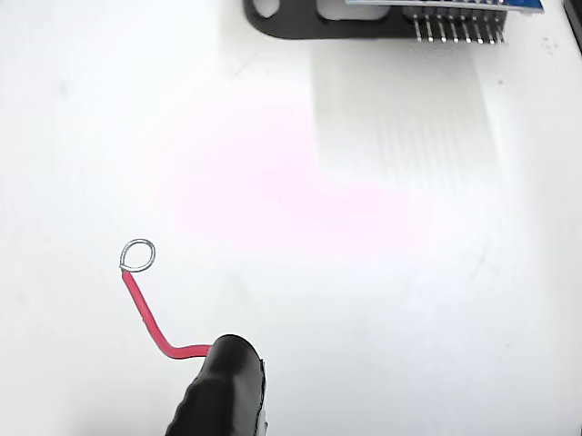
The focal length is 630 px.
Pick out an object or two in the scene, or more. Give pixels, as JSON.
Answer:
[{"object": "red wire", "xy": [150, 320]}]

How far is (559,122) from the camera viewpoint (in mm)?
304

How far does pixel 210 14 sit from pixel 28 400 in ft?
0.767

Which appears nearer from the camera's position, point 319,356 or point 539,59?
point 319,356

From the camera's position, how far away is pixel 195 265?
0.272 metres

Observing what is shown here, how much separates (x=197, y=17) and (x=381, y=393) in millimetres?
231

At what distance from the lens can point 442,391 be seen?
0.805 feet

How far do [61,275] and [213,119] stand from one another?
0.356 feet

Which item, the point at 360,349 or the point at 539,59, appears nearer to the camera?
the point at 360,349

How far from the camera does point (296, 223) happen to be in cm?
28.1

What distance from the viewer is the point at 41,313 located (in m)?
0.262

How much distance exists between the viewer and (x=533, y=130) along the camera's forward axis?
0.302 metres

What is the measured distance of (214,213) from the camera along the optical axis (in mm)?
284

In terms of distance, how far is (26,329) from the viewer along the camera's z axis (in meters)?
0.259

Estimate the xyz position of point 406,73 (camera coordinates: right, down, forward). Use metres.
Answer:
(0.051, -0.078, 0.319)

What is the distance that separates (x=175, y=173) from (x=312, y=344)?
105 mm

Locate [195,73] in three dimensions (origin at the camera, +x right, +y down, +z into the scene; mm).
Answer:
(-60, -79, 322)
